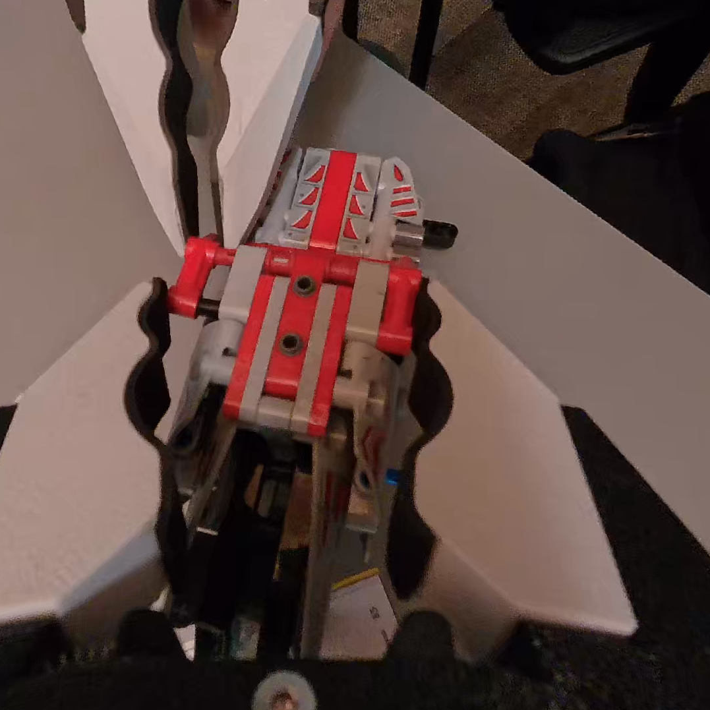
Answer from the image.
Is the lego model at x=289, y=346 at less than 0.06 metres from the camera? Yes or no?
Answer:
no
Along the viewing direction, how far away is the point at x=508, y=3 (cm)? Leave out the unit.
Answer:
33
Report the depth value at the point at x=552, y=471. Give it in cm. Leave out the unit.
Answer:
8
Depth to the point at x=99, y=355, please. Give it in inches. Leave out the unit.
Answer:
4
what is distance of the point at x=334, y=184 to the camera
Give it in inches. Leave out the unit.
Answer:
6
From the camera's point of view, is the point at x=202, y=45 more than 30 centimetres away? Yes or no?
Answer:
no
